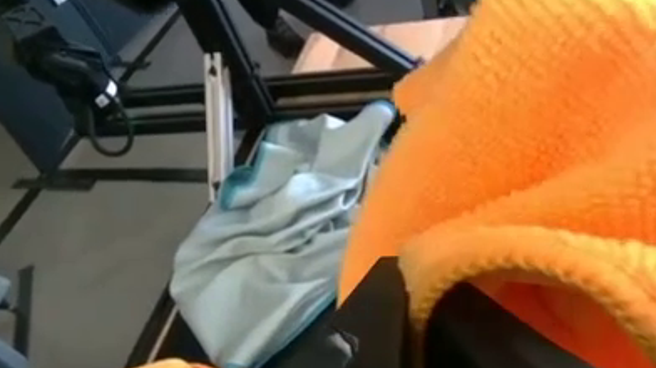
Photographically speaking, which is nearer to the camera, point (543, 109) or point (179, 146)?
point (543, 109)

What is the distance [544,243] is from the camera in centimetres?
7.8

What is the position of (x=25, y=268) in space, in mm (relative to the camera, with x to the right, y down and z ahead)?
(-1109, 313, 2074)

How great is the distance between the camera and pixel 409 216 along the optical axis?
0.111 meters

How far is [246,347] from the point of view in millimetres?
412

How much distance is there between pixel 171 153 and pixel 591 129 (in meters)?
2.353

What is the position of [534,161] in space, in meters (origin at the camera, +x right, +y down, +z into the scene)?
(0.036, -0.004, 0.093)

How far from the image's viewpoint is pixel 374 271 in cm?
9.6

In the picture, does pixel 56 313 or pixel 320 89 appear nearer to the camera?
pixel 320 89

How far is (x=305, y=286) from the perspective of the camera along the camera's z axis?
0.441m

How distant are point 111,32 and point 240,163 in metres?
2.630

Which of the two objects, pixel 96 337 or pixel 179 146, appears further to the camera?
pixel 179 146

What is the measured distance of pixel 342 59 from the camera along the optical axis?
67.8 centimetres

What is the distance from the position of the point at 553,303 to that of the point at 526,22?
47mm

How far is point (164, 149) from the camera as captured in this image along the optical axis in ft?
7.766

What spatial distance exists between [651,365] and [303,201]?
420 mm

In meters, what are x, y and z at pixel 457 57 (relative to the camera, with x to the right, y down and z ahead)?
(0.024, -0.024, 0.101)

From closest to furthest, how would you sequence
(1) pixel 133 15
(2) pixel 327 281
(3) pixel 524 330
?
1. (3) pixel 524 330
2. (2) pixel 327 281
3. (1) pixel 133 15

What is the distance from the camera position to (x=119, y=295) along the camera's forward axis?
1824mm

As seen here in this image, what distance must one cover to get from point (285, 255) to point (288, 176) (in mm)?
81

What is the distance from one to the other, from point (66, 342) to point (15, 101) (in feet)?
3.442

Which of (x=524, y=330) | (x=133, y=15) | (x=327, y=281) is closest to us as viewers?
(x=524, y=330)

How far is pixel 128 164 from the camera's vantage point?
7.748ft
